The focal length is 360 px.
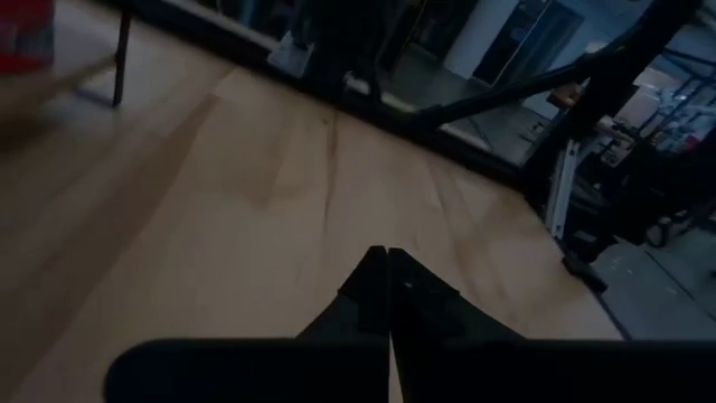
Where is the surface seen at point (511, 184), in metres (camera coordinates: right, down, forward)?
(0.244, -0.033, 0.585)

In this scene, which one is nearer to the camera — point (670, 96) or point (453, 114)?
point (453, 114)

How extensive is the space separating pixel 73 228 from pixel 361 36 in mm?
380

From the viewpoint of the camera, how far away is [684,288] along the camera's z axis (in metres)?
3.444

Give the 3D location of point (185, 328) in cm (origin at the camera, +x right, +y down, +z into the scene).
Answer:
(-8.6, 6.0, 17.6)

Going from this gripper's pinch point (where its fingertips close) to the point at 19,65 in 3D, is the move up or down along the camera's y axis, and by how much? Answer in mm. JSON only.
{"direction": "up", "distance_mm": 94}

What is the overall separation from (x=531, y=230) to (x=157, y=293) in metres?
0.453

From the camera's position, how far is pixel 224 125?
337mm

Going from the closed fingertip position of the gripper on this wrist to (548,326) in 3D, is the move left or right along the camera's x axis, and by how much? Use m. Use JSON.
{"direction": "right", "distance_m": 0.158}

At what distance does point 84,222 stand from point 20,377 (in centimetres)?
8.6

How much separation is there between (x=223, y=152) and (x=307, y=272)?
0.441 ft

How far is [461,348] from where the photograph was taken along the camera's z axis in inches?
2.09

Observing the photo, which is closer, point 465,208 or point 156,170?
point 156,170

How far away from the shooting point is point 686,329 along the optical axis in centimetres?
261.2

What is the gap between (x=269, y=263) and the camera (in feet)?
0.762

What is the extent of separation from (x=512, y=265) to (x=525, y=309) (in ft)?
0.210

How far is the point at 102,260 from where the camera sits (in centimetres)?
18.3

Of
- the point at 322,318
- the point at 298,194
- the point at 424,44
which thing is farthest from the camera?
the point at 424,44

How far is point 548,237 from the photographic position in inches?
19.46

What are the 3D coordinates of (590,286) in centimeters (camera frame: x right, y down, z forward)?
(27.5, 9.8, 43.1)

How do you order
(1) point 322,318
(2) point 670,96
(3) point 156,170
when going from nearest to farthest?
1. (1) point 322,318
2. (3) point 156,170
3. (2) point 670,96

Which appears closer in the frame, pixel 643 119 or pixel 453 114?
pixel 453 114

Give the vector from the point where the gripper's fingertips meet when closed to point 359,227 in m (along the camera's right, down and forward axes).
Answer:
(-0.011, 0.001, 0.200)

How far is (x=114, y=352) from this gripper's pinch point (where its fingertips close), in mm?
132

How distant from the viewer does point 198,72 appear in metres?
0.401

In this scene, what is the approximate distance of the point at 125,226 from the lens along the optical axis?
205 mm

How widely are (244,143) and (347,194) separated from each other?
0.104 metres
